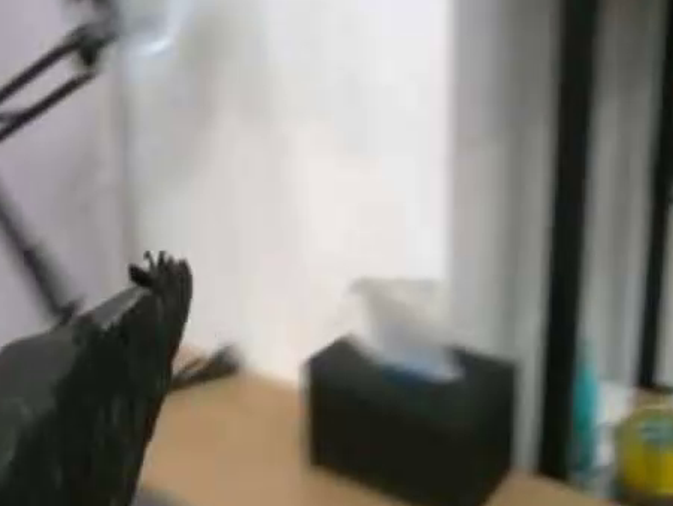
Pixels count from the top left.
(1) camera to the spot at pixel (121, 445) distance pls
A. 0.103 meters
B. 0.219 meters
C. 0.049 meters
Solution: A. 0.103 meters
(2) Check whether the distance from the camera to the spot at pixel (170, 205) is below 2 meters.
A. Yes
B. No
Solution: A. Yes
